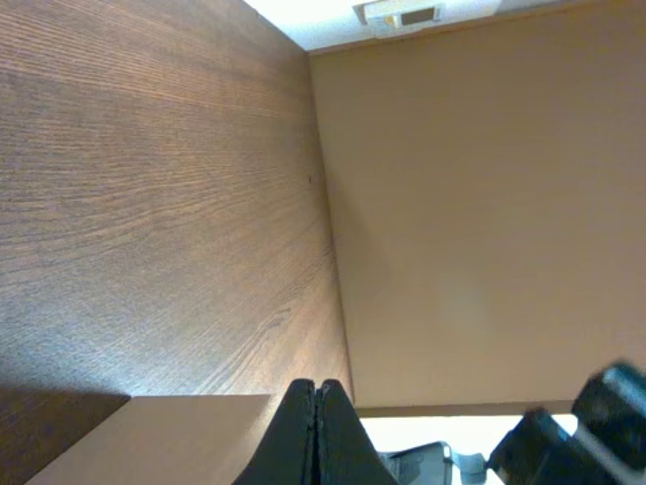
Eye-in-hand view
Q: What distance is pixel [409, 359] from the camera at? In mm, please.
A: 971
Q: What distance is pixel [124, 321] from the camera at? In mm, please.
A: 288
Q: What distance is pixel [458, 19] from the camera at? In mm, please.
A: 763
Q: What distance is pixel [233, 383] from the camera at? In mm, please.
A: 430
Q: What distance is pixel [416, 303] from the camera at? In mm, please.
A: 939
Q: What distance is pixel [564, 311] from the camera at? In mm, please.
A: 875
